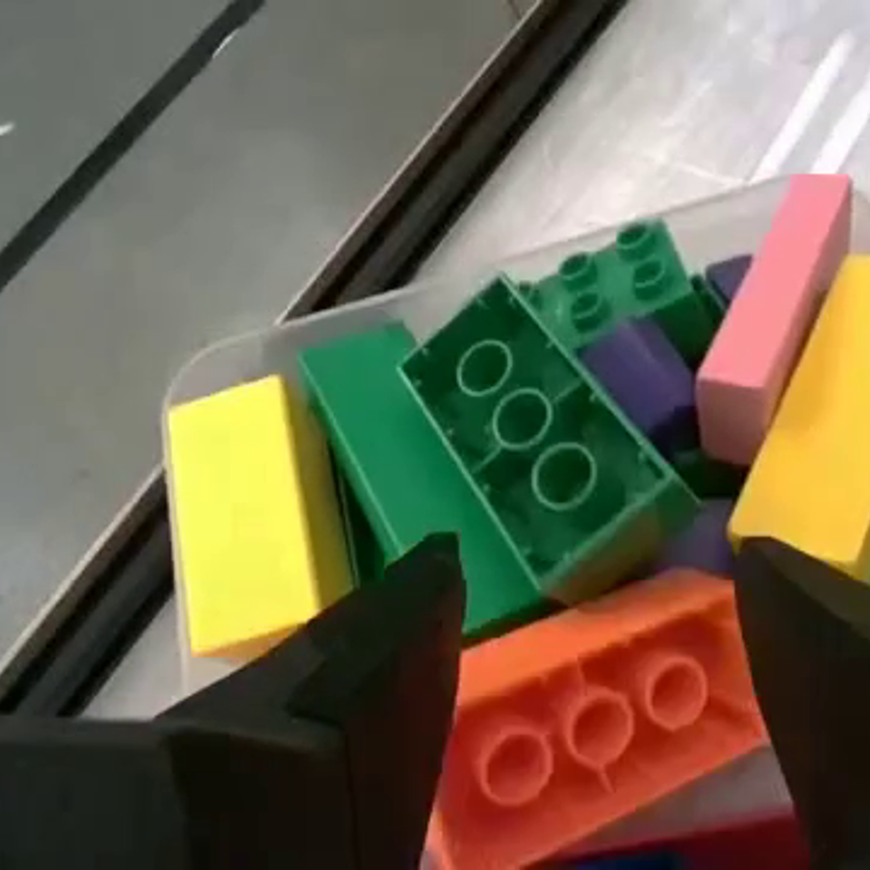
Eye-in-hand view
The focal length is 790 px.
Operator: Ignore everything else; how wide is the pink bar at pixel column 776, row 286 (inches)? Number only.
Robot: 0.7
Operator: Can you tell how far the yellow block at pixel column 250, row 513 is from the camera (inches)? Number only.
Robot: 6.9
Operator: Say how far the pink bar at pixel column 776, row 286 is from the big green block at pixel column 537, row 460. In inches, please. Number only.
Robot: 2.5
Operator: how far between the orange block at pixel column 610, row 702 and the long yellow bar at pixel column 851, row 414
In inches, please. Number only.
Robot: 2.8
